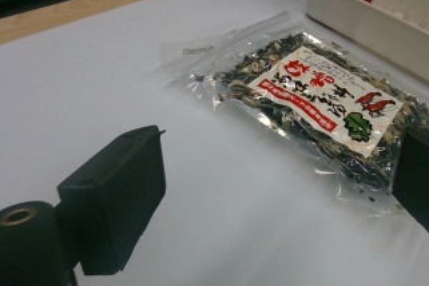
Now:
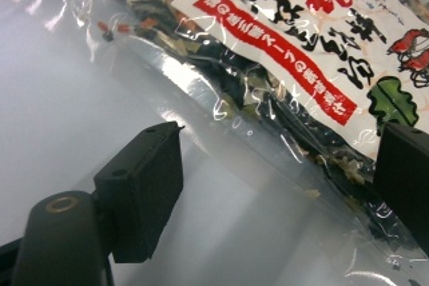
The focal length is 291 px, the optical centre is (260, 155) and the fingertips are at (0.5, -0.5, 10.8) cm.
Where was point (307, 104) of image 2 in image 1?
[312, 122]
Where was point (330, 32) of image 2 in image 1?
[322, 94]
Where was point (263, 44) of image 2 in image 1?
[289, 99]
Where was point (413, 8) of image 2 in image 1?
[371, 83]
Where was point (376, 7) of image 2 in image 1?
[348, 83]
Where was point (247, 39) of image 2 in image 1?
[282, 97]
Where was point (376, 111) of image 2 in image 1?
[348, 127]
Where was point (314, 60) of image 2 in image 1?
[314, 105]
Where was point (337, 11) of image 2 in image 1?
[326, 85]
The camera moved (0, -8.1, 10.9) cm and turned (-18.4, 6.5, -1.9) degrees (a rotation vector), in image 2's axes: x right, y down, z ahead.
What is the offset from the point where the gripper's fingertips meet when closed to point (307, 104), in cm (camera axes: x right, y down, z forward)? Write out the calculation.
Same point in image 1: (312, 122)
Lens distortion: small
Corrected for the turn = (312, 122) rotated by (18.4, -6.5, 1.9) degrees = (284, 23)
Parallax in y = 23 - 104 = -81 px
Pixels from centre = 23 - 155 = -132 px
Depth = (focal length × move down - pixels from centre × move ahead) / parallax = (291 × (-8.1) - (-132) × 10.9) / (-81) = (-2357.1 - (-1438.8)) / (-81) = -918.3 / (-81) = 11.3 cm
Right of the camera = (x - centre x) × depth / focal length = (307 - 260) × 11.3 / 291 = 1.8 cm
Down from the camera = (y - centre y) × depth / focal length = (104 - 155) × 11.3 / 291 = -2.0 cm
Offset = (right, down, depth) - fingertips = (1.8, -2.0, 11.3) - (0.5, -0.5, 10.8) = (1.3, -1.5, 0.5) cm
Would the fingertips close on that exact spot? maybe
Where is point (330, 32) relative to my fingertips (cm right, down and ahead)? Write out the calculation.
Same point in image 1: (322, 94)
Lens distortion: small
Corrected for the turn = (322, 94) rotated by (18.4, -6.5, 1.9) degrees = (298, -10)
Parallax in y = -10 - 32 = -42 px
Pixels from centre = -10 - 155 = -165 px
Depth = (focal length × move down - pixels from centre × move ahead) / parallax = (291 × (-8.1) - (-165) × 10.9) / (-42) = (-2357.1 - (-1798.5)) / (-42) = -558.6 / (-42) = 13.3 cm
Right of the camera = (x - centre x) × depth / focal length = (330 - 260) × 13.3 / 291 = 3.2 cm
Down from the camera = (y - centre y) × depth / focal length = (32 - 155) × 13.3 / 291 = -5.6 cm
Offset = (right, down, depth) - fingertips = (3.2, -5.6, 13.3) - (0.5, -0.5, 10.8) = (2.7, -5.1, 2.5) cm
Would the fingertips close on that exact spot? no
